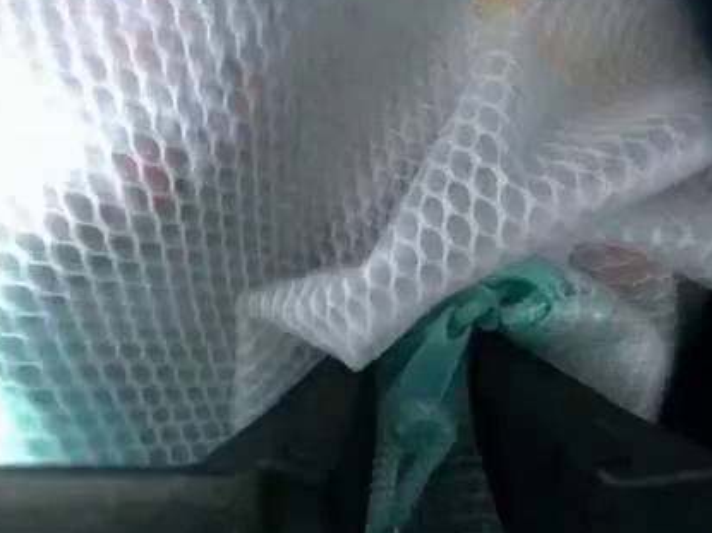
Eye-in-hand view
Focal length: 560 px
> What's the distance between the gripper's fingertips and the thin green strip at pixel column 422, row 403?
0.015 metres.
